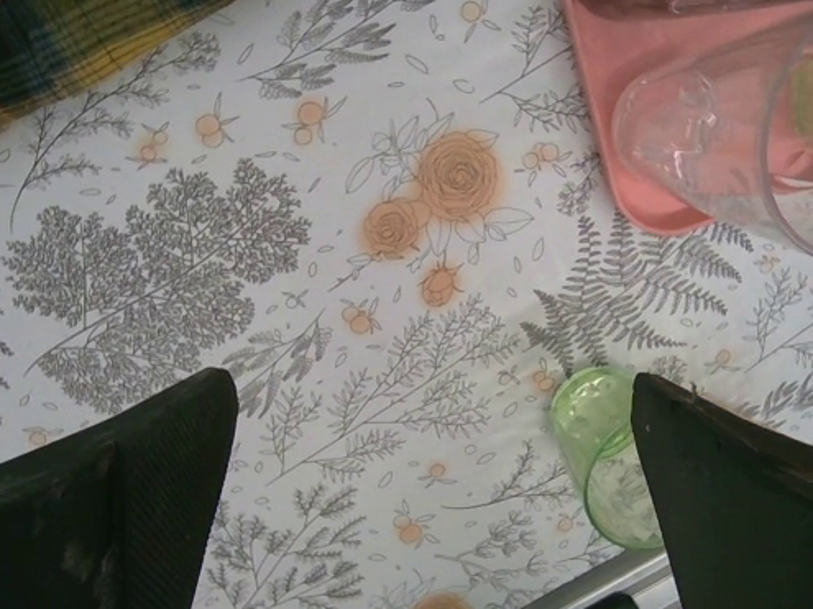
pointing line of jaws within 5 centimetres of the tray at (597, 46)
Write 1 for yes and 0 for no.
0
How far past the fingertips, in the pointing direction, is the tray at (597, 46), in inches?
Around 8.4 inches
